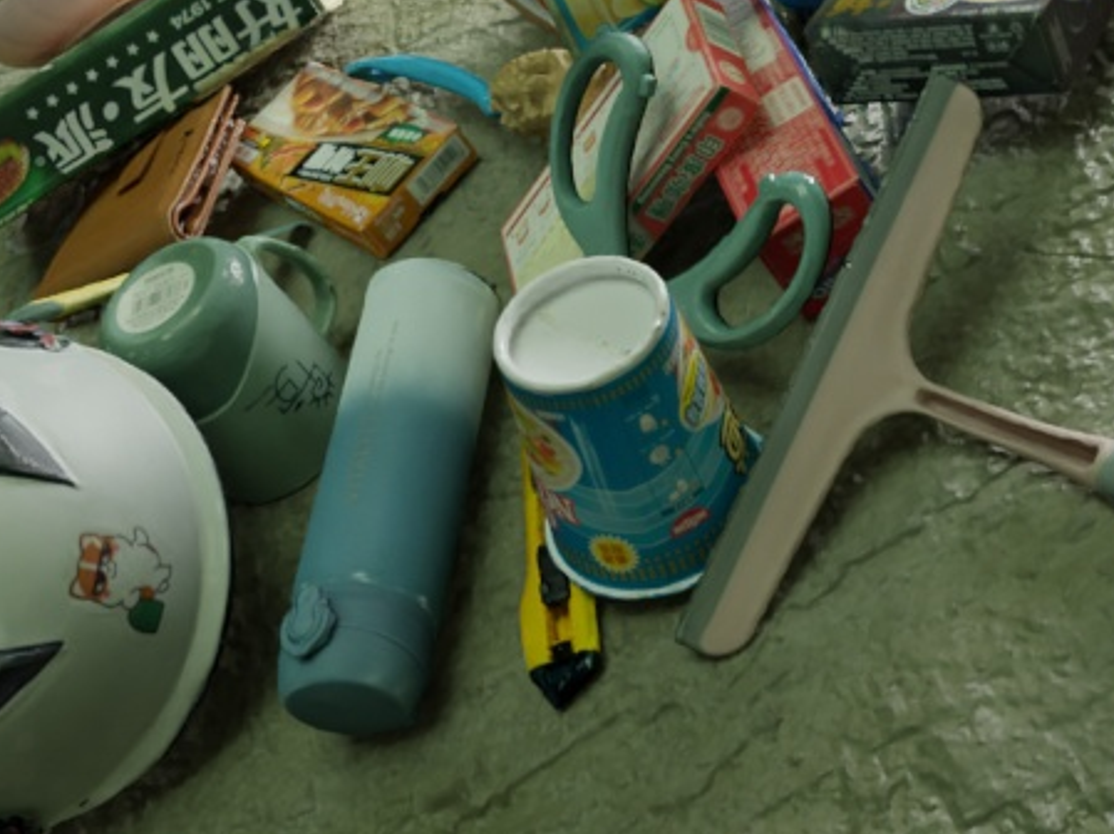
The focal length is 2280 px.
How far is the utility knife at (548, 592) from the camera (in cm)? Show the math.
Edges: (529, 463), (559, 709)
Actual size across the view ≈ 10.2 cm
Apparent size = √((559 - 529)² + (709 - 463)²) = 248 px
Depth = focal length · actual size / apparent size = 2280 · 10.2 / 248 = 93.8 cm
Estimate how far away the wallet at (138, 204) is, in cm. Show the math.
Edges: (37, 286), (234, 143)
Actual size across the view ≈ 13.1 cm
Apparent size = √((234 - 37)² + (286 - 143)²) = 243 px
Depth = focal length · actual size / apparent size = 2280 · 13.1 / 243 = 122.9 cm
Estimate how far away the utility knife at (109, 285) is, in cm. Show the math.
Edges: (11, 321), (315, 230)
Actual size across the view ≈ 15.4 cm
Apparent size = √((315 - 11)² + (321 - 230)²) = 317 px
Depth = focal length · actual size / apparent size = 2280 · 15.4 / 317 = 110.8 cm
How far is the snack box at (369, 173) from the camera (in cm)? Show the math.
Edges: (266, 103), (435, 204)
Actual size across the view ≈ 10.4 cm
Apparent size = √((435 - 266)² + (204 - 103)²) = 197 px
Depth = focal length · actual size / apparent size = 2280 · 10.4 / 197 = 120.4 cm
